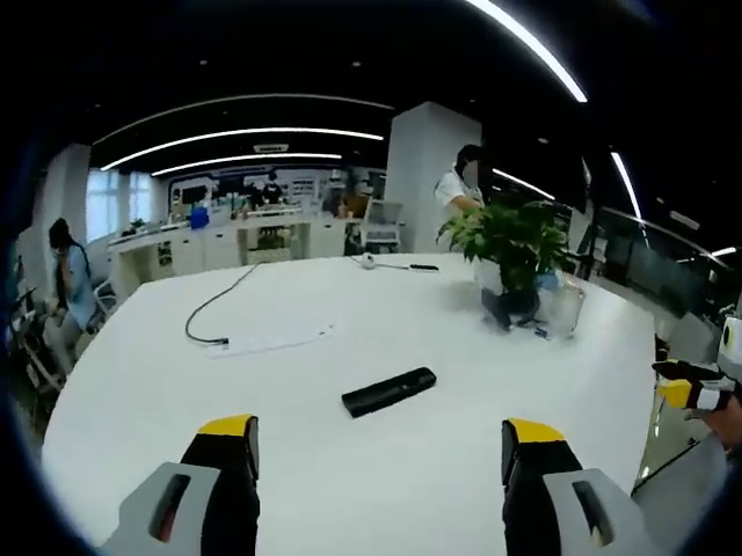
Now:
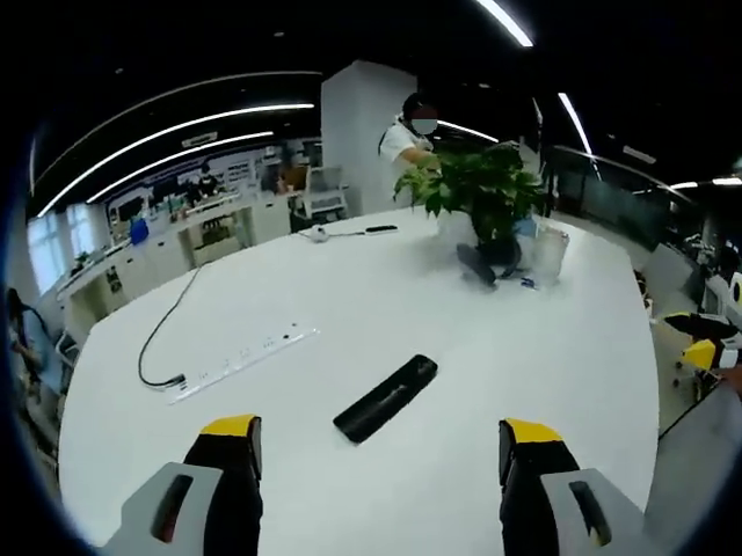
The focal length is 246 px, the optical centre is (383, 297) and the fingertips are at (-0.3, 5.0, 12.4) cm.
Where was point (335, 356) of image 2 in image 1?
[357, 355]
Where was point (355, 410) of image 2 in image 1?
[362, 393]
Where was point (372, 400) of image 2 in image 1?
[378, 388]
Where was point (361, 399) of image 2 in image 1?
[369, 387]
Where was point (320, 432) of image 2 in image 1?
[327, 406]
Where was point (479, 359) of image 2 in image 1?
[476, 383]
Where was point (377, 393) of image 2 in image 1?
[383, 385]
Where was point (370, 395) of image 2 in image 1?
[378, 385]
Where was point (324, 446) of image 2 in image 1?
[327, 419]
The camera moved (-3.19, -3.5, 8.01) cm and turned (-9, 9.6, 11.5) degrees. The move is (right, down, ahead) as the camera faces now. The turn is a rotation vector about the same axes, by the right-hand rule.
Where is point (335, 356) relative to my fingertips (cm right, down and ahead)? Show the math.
In image 1: (357, 355)
Lens distortion: small
Corrected for the turn = (357, 355) rotated by (9, -9.6, -11.5) degrees = (324, 325)
Shift in y = 325 - 356 = -31 px
Pixels from centre = 325 - 297 = 28 px
Depth = (focal length × move down - pixels from centre × move ahead) / shift = (246 × (-3.5) - 28 × 8.01) / (-31) = (-861 - 224.28) / (-31) = -1085.28 / (-31) = 35.0 cm
Right of the camera ≈ -7.1 cm
Down from the camera ≈ 8.6 cm
Offset = (right, down, depth) - fingertips = (-7.1, 8.6, 35.0) - (-0.3, 5.0, 12.4) = (-6.8, 3.6, 22.6) cm
Between the fingers? no
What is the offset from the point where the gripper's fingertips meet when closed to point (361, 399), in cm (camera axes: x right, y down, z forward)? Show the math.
In image 1: (369, 387)
Lens distortion: small
Corrected for the turn = (369, 387) rotated by (9, -9.6, -11.5) degrees = (343, 352)
Shift in y = 352 - 399 = -47 px
Pixels from centre = 352 - 297 = 55 px
Depth = (focal length × move down - pixels from centre × move ahead) / shift = (246 × (-3.5) - 55 × 8.01) / (-47) = (-861 - 440.55) / (-47) = -1301.55 / (-47) = 27.7 cm
Right of the camera ≈ -2.7 cm
Down from the camera ≈ 12.2 cm
Offset = (right, down, depth) - fingertips = (-2.7, 12.2, 27.7) - (-0.3, 5.0, 12.4) = (-2.4, 7.2, 15.3) cm
Between the fingers? no
